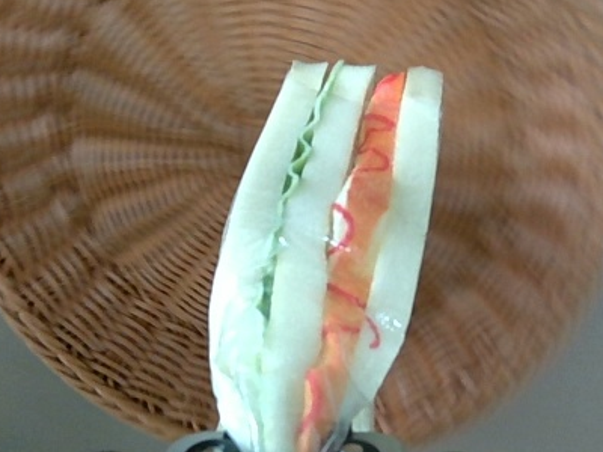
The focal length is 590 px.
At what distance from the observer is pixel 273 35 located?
0.275 metres

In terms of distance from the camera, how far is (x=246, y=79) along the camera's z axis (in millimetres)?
283

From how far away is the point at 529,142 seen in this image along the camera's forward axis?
0.838 feet

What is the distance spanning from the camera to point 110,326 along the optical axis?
0.301 metres

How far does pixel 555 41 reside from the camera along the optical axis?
0.226 meters

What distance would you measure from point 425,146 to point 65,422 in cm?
30.8

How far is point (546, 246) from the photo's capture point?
0.813 feet

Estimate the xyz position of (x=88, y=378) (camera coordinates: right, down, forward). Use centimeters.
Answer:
(-10.1, 7.2, 28.5)

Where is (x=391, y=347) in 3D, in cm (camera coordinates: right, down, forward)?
(2.0, 2.7, 13.1)

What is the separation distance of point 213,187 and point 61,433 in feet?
0.616

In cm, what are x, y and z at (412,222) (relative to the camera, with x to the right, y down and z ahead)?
(2.7, -0.1, 14.1)

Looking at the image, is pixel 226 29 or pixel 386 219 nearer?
pixel 386 219

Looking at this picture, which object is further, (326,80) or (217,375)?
(326,80)

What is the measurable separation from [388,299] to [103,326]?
0.674ft

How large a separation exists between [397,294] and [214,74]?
186 millimetres

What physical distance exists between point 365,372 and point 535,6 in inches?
6.93

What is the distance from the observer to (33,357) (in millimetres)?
353

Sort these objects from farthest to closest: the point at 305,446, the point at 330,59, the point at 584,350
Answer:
the point at 584,350 → the point at 330,59 → the point at 305,446

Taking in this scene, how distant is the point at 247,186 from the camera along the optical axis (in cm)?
14.5

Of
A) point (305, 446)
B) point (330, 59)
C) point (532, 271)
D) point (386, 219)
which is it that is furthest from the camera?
point (330, 59)

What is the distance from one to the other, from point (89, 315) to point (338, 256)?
20.0cm

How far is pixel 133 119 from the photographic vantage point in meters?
0.293

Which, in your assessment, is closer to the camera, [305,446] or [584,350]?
[305,446]
